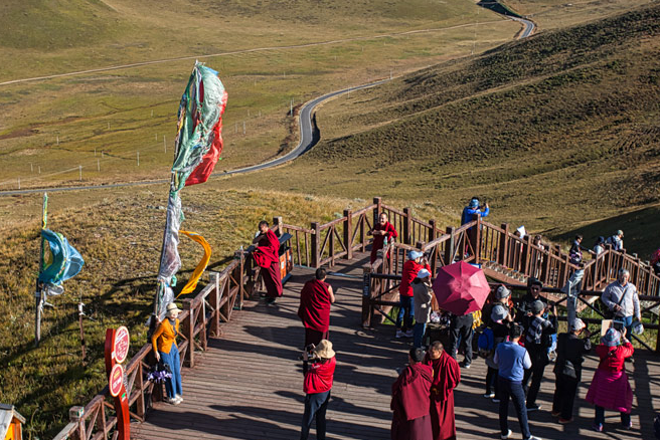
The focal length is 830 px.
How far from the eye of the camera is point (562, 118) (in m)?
57.3

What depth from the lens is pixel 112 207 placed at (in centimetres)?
2605

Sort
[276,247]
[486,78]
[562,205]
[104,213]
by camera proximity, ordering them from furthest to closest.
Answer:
[486,78]
[562,205]
[104,213]
[276,247]

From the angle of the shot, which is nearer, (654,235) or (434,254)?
(434,254)

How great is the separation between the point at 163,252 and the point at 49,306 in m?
6.02

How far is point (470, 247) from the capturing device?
20011 mm

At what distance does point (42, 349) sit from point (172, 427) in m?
5.98

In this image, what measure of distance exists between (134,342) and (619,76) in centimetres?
5285

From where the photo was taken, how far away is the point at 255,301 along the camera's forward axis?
16311 millimetres

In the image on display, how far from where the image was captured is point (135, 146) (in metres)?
71.0

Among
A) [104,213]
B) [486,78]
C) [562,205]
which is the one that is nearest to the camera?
[104,213]

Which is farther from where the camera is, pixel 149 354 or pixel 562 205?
pixel 562 205

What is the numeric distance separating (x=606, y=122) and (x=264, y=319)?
4490 centimetres

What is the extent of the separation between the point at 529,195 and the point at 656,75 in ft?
72.5

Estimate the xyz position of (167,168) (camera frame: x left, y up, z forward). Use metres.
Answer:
(12.46, 3.97, 62.73)

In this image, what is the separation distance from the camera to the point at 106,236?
72.7ft

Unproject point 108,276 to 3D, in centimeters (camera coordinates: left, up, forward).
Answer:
(526, -135, 1930)

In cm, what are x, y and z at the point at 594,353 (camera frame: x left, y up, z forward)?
(-430, -218, 1386)

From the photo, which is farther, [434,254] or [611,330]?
[434,254]

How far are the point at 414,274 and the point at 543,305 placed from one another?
292cm

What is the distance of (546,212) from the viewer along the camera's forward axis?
4040 centimetres

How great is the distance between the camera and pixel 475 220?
63.0ft

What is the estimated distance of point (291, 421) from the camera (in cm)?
1176
